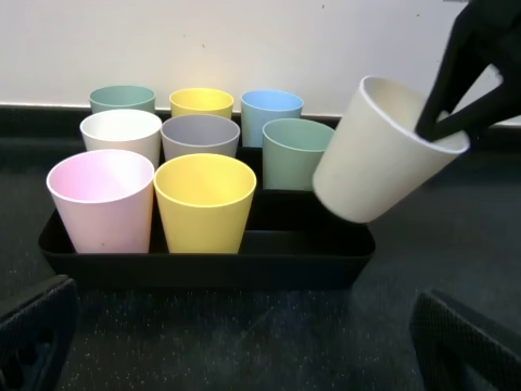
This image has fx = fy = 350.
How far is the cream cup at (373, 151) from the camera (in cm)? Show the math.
Real size ≈ 6.2 cm
Opposite edges: (340, 123), (416, 188)
Size in the image = √((416 - 340)² + (188 - 123)²) = 100 px
Depth = focal length × real size / size in the image = 350 × 6.2 / 100 = 21.7 cm
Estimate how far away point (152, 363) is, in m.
0.229
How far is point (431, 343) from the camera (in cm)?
8.3
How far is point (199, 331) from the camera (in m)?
0.251
